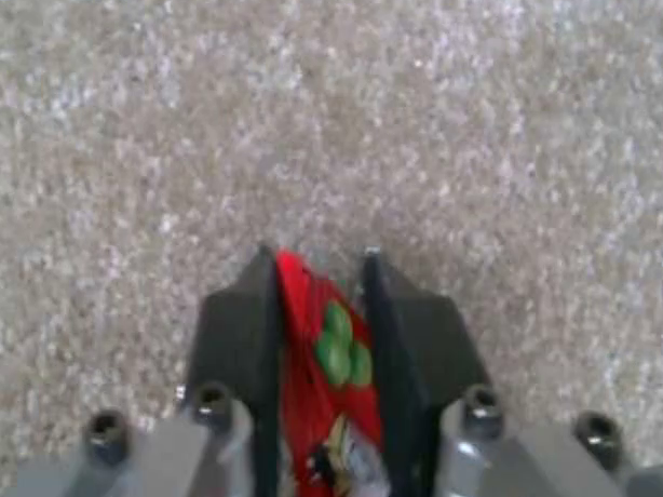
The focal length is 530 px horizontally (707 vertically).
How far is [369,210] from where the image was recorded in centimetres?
12.9

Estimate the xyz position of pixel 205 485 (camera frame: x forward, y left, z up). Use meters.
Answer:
(0.068, 0.017, -0.024)

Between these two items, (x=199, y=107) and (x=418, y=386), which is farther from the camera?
(x=199, y=107)

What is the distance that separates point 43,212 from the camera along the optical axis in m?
0.110

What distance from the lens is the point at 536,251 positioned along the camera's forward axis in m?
0.138

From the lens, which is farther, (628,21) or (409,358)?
(628,21)

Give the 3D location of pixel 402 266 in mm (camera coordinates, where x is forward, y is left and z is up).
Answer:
(130, -17, -3)

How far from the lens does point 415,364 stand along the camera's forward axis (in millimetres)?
88

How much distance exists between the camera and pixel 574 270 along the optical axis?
141 mm

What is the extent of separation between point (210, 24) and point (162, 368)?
0.198 feet

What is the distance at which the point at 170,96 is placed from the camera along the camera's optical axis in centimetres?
11.8

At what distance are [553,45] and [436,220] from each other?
4.7 centimetres

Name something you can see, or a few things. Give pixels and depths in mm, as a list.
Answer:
- carpet (28,117): 110 mm
- red wrapper (324,406): 103 mm

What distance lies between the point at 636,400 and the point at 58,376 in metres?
0.143

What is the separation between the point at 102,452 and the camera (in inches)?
2.83

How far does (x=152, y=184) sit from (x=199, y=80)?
0.021 meters

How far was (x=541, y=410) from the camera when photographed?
0.136 metres

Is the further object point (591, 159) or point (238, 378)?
point (591, 159)
